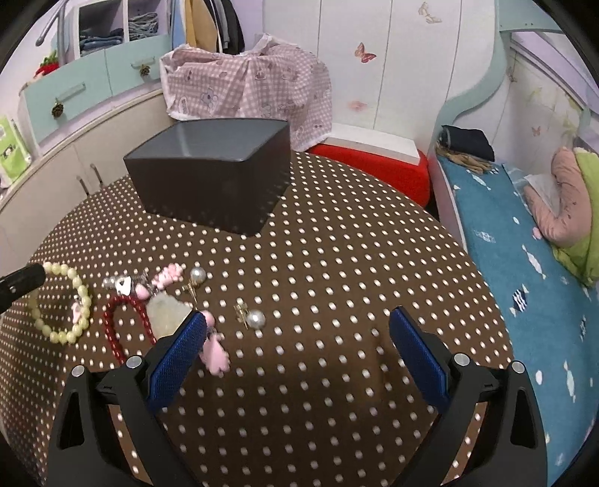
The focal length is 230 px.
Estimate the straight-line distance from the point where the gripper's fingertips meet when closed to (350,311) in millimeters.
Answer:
39

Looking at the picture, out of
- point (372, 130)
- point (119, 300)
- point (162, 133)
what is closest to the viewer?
point (119, 300)

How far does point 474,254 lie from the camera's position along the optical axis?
560 millimetres

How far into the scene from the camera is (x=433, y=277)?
0.528 ft

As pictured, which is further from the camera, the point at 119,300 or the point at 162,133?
the point at 162,133

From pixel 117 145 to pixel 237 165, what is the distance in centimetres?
87.9

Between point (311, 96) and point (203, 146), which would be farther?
point (311, 96)

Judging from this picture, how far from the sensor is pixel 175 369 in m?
0.073

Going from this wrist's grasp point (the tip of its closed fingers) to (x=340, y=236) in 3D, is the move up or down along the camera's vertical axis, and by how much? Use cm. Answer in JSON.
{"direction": "up", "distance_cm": 4.8}

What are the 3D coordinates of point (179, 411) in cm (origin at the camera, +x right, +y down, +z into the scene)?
(-6.6, 9.3, 9.8)

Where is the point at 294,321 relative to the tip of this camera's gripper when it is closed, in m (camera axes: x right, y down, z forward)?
(-0.001, 0.008, 0.011)

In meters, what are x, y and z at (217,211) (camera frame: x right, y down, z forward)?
(-0.062, -0.031, 0.179)

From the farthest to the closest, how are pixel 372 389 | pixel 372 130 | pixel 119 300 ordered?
pixel 372 130 > pixel 119 300 > pixel 372 389

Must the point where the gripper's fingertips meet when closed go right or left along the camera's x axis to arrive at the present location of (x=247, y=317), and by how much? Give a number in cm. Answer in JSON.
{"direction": "left", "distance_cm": 3.0}

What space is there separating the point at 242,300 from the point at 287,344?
44mm

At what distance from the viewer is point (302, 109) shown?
950mm

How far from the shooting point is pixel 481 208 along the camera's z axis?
70.7 centimetres

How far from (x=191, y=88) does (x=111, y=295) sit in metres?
0.914

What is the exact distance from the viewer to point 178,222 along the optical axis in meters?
0.203

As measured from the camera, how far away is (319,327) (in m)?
0.138

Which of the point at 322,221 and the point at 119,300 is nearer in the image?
the point at 119,300

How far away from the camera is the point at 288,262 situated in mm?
172

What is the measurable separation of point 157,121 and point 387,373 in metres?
1.115

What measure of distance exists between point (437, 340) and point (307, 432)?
8.1cm

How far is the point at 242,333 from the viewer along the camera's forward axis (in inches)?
5.32

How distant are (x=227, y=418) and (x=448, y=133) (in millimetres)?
1371

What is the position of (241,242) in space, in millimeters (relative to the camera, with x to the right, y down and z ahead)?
(-43, -6, 185)
